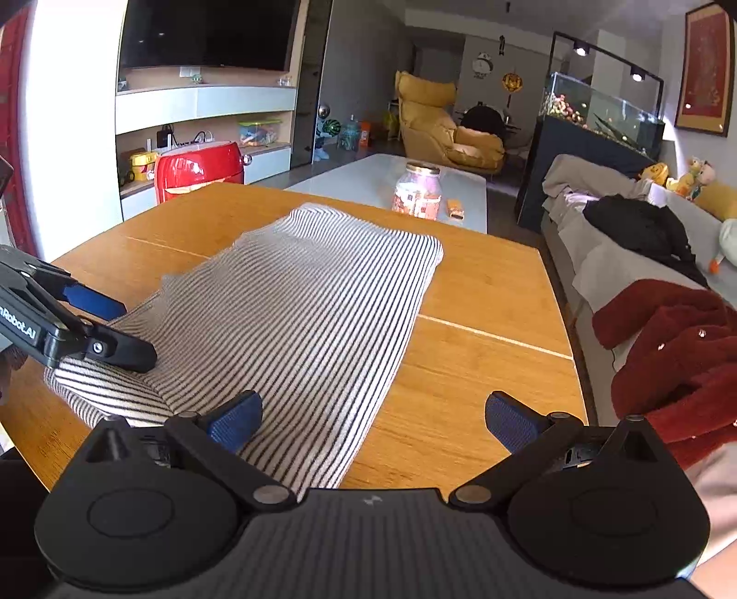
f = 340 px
Straight-line distance, the red appliance @ (198, 171) to the surface at (184, 173)?
Answer: 3.9cm
For this image, determine the depth of the jar @ (417, 191).
Answer: I'd say 78.7cm.
How far is the red appliance @ (198, 171) from where the picture was taken?
Answer: 72.1cm.
